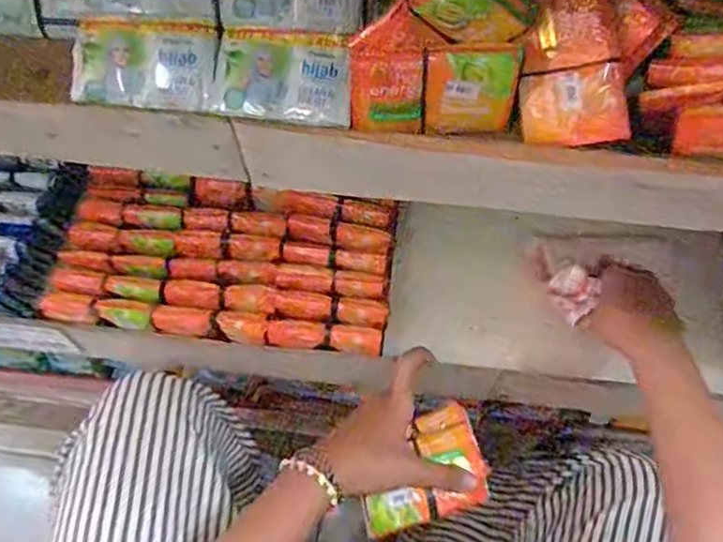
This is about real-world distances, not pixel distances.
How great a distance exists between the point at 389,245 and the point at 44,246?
0.335 meters

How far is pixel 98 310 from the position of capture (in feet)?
1.795

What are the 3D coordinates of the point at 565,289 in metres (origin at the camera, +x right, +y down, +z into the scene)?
(0.197, 0.015, 0.566)

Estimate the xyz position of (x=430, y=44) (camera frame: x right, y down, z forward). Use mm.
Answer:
(40, -130, 324)

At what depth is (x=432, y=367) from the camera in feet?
1.791

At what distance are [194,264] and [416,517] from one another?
0.291 metres

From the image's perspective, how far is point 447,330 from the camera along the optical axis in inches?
23.52

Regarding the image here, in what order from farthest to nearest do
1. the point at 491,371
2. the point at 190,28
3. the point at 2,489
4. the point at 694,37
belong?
1. the point at 2,489
2. the point at 491,371
3. the point at 190,28
4. the point at 694,37

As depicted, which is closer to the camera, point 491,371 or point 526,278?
point 491,371

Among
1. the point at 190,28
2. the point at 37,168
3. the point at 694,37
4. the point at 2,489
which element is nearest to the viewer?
the point at 694,37

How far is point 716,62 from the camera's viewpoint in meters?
0.307

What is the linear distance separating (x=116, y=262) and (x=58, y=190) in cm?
11.4

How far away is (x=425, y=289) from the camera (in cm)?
62.2

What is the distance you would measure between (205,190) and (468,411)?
1.087ft

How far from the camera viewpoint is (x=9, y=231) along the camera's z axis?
59.2cm

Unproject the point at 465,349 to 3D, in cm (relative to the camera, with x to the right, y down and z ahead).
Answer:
(10.2, 7.2, 58.4)

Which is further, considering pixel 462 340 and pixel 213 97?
pixel 462 340

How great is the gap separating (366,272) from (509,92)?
9.85 inches

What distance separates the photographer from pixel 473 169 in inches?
15.32

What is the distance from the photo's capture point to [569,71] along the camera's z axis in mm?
329

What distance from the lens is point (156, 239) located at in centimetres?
57.6

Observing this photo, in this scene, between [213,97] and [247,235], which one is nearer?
[213,97]

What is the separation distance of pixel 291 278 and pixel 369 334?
90mm
